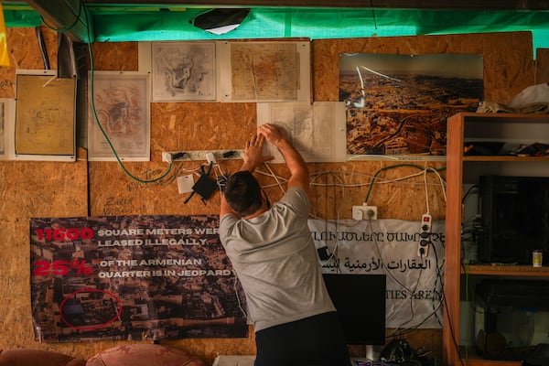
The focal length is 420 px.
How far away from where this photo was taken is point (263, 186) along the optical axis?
103 inches

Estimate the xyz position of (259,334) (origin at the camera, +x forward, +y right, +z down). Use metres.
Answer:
(2.01, -0.07, 0.72)

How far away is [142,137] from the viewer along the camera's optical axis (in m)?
2.62

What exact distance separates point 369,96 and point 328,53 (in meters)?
0.37

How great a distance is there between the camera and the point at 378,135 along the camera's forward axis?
8.56 ft

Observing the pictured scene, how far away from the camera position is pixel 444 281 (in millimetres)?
2555

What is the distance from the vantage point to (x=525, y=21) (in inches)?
104

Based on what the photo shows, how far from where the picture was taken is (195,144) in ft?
8.61

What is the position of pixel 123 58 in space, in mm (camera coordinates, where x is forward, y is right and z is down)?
(2602, -922, -765)

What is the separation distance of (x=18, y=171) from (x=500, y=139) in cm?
295

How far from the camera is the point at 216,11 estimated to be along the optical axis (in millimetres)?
2594

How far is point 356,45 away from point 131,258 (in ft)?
6.25

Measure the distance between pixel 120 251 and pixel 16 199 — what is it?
711 millimetres

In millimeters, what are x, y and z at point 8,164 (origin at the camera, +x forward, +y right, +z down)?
(2611, -1635, -115)

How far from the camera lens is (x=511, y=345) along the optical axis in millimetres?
2318

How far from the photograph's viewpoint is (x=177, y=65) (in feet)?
8.54

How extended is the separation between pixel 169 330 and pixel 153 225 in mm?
656

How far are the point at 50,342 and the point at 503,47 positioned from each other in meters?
3.32
